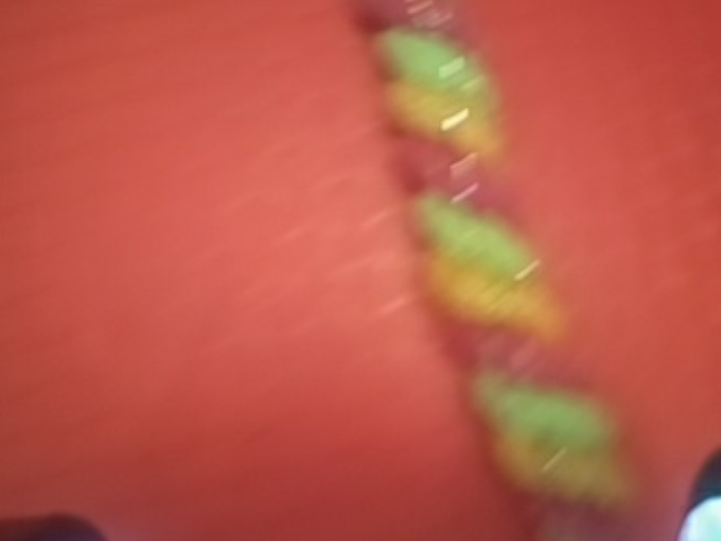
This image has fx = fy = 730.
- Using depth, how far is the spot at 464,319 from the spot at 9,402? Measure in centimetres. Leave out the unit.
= 8.4
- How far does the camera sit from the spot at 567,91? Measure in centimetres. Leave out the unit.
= 14.0
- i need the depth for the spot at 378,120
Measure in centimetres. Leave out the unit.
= 13.9
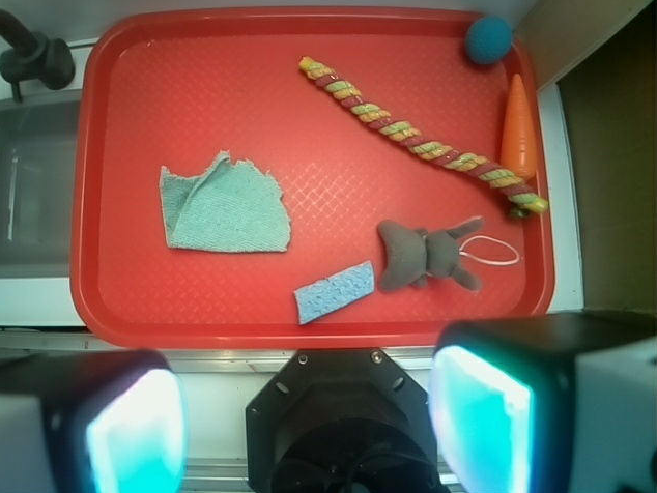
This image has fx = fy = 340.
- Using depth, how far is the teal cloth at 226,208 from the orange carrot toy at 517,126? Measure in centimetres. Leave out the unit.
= 26.0
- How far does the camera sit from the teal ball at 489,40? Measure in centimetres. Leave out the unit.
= 29.6
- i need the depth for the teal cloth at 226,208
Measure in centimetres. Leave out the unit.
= 27.7
